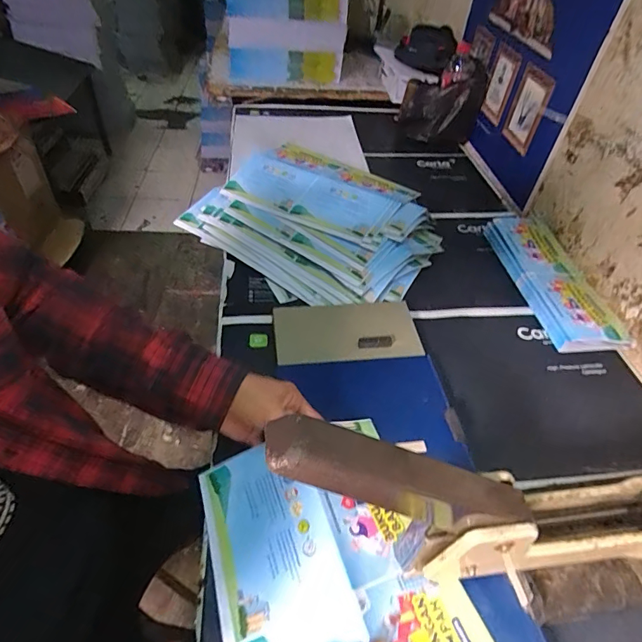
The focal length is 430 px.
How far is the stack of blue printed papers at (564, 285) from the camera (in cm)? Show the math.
Edges: (497, 217), (600, 351)
True size ≈ 29.1 cm
Size in pixels = √((600 − 497)² + (351 − 217)²) = 169 px
Distance from the camera = focal length × true size / size in pixels = 430 × 29.1 / 169 = 74.0 cm
